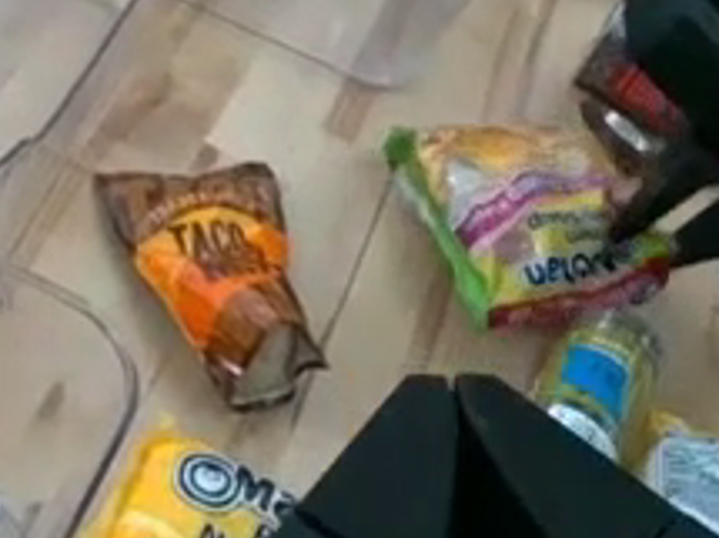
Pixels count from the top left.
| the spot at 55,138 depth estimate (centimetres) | 46.6 |
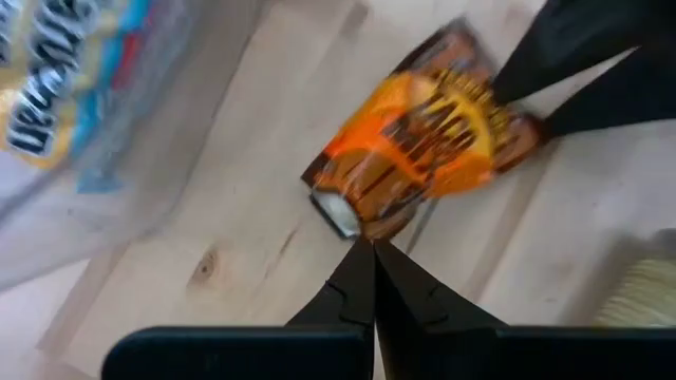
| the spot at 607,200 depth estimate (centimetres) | 18.1 |
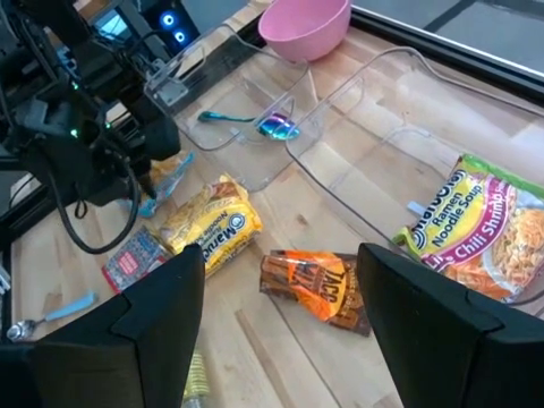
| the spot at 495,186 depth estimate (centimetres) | 33.5 |
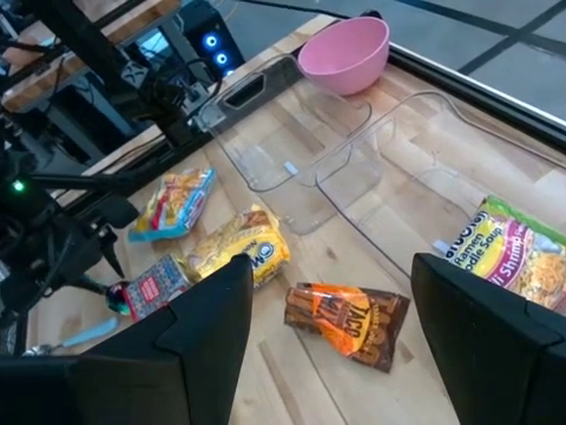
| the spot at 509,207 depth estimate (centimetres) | 37.3 |
